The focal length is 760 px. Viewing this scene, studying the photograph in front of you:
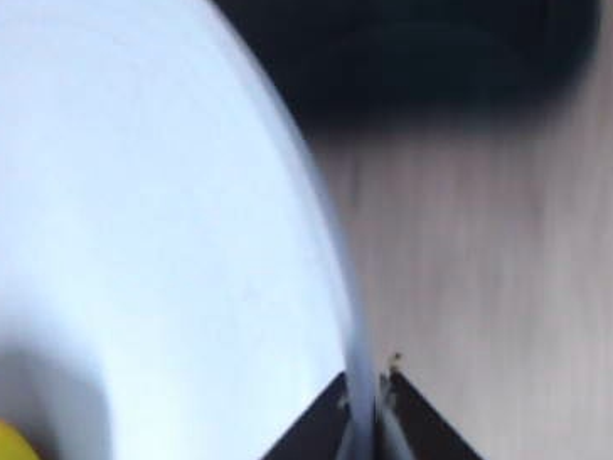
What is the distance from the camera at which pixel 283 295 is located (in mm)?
151

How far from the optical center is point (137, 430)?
18.0 centimetres

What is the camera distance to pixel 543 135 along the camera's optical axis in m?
0.215

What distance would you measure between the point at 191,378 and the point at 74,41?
0.076 metres

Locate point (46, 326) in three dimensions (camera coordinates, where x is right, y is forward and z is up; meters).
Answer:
(-0.063, 0.192, -0.024)

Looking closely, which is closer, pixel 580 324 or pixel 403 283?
pixel 580 324

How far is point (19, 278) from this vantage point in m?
0.194

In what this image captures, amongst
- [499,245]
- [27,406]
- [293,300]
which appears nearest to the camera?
[293,300]

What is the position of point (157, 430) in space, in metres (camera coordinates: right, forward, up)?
(-0.034, 0.177, -0.046)

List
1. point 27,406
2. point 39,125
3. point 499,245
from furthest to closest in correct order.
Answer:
point 499,245
point 27,406
point 39,125

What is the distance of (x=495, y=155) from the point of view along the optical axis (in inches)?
8.75

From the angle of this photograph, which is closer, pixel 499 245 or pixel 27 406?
pixel 27 406

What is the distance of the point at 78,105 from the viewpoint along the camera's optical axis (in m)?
0.171

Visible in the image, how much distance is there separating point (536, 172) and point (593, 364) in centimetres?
5.8

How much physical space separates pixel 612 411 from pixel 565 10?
114 millimetres

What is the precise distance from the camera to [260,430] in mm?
159

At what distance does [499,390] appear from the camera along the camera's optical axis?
0.229m

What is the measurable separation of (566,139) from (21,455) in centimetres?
16.7

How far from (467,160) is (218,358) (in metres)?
0.104

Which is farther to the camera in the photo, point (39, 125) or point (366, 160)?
point (366, 160)

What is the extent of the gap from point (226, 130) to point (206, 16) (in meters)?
0.021

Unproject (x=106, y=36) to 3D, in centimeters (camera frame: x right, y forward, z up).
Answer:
(-4.0, 16.0, 3.9)

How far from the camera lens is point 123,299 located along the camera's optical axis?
0.583 feet
